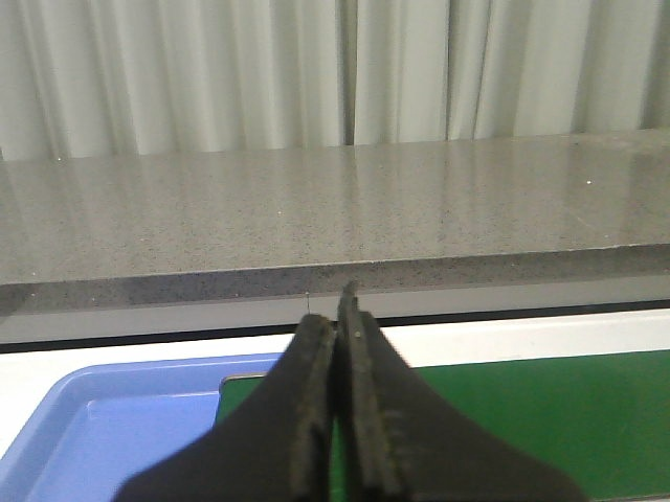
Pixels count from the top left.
please estimate depth for the blue tray seen at (95, 419)
Use a full sentence. -> In this image, the depth of the blue tray seen at (95, 419) is roughly 51.9 centimetres.
In this picture, how far from the camera is the spot at pixel (378, 351)? Use a full sentence. -> Seen from the camera, the spot at pixel (378, 351) lies at a depth of 9.8 centimetres.
Seen from the camera, which is farther off, the green conveyor belt seen at (523, 419) or the spot at pixel (63, 47)? Use a full sentence. -> As for the green conveyor belt seen at (523, 419) and the spot at pixel (63, 47), the farther away is the spot at pixel (63, 47).
Depth-wise, the spot at pixel (104, 267) or the spot at pixel (427, 135): which comes first? Use a full sentence. -> Depth-wise, of the spot at pixel (104, 267) and the spot at pixel (427, 135), the nearer is the spot at pixel (104, 267).
Looking at this photo, what's the depth of the spot at pixel (342, 112)? Use a full sentence. -> The spot at pixel (342, 112) sits 119.7 centimetres from the camera.
Say the depth of the spot at pixel (41, 118). Use a full sentence. -> The camera is separated from the spot at pixel (41, 118) by 118.2 centimetres.
